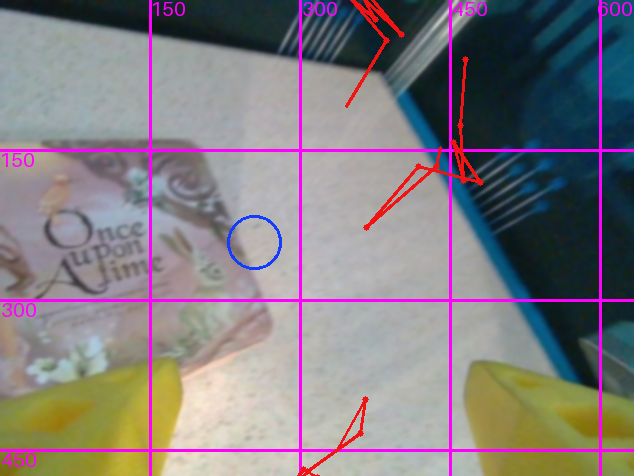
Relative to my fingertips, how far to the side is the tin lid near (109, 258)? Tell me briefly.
From here, 13.6 centimetres left.
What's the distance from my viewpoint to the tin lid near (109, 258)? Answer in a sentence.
The camera is 24.3 centimetres from the tin lid near (109, 258).
